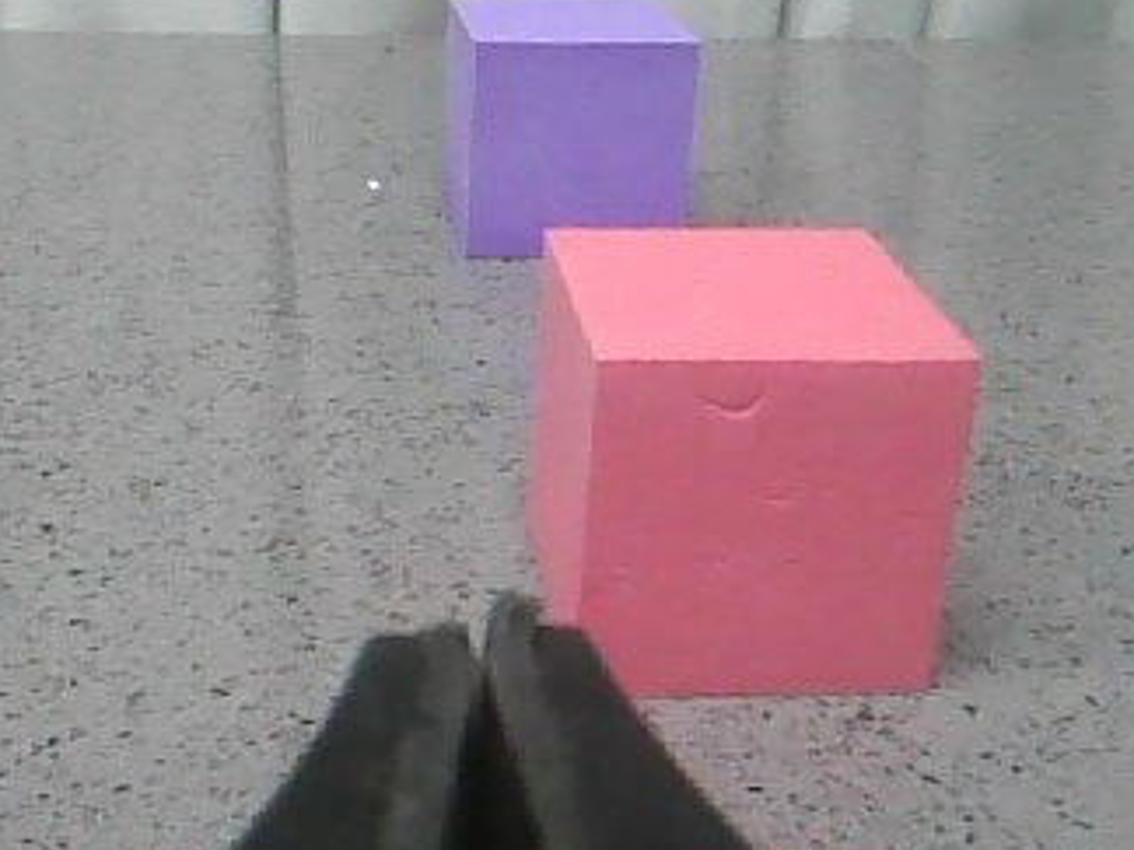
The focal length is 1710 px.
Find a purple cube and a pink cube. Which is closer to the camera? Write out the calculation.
Purple cube: at (575, 92), depth ≈ 44.7 cm
Pink cube: at (754, 431), depth ≈ 25.8 cm
Comparison: 25.8 < 44.7
Closer to the camera: pink cube
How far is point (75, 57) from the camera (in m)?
0.662
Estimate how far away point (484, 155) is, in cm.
45.1
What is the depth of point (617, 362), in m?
0.252
